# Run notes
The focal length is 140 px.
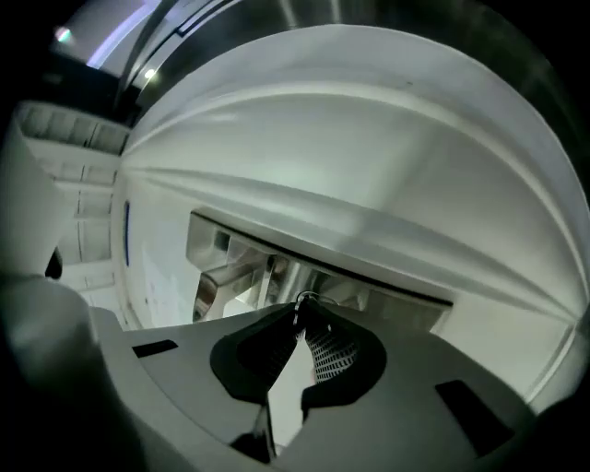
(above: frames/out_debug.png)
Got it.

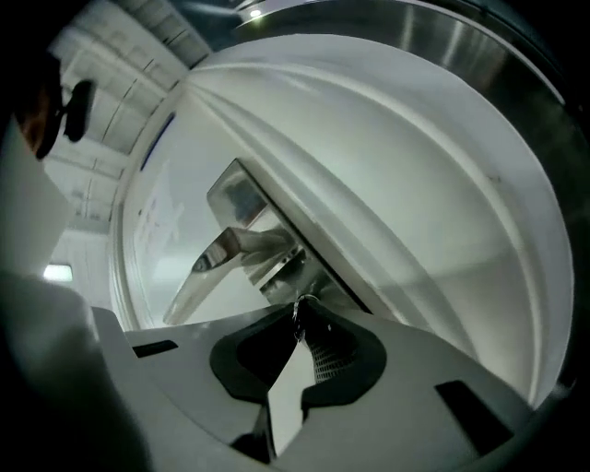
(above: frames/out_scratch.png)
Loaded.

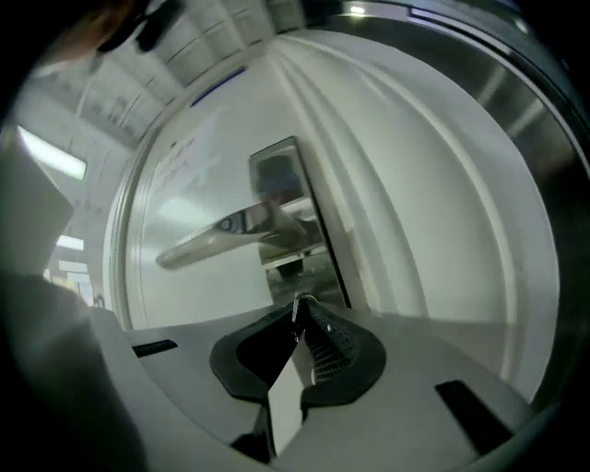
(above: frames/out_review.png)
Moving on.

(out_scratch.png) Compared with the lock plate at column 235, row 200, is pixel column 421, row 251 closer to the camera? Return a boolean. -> True
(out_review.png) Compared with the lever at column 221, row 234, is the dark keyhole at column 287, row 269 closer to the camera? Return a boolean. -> False
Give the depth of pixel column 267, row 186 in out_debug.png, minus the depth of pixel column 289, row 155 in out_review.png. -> -0.054 m.
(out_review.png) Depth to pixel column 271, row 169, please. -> 0.163 m.
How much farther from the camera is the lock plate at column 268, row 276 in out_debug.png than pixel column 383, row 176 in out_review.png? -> 0.041 m.
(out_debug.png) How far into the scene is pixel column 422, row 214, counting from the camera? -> 0.073 m.
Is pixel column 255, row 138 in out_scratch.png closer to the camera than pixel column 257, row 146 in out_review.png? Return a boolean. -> True
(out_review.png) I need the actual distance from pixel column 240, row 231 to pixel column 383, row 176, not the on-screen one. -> 0.110 m.
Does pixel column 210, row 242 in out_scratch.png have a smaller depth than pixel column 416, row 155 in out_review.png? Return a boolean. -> False
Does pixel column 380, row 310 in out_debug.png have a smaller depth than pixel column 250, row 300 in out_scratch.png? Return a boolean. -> True
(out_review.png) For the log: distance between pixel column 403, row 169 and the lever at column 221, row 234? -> 0.139 m.
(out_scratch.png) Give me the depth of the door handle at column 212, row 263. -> 0.087 m.
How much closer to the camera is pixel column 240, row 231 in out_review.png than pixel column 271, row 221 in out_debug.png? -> 0.021 m.
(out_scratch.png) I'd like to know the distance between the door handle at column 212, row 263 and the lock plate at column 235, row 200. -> 0.098 m.
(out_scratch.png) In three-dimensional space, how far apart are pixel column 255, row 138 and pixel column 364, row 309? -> 0.200 m.
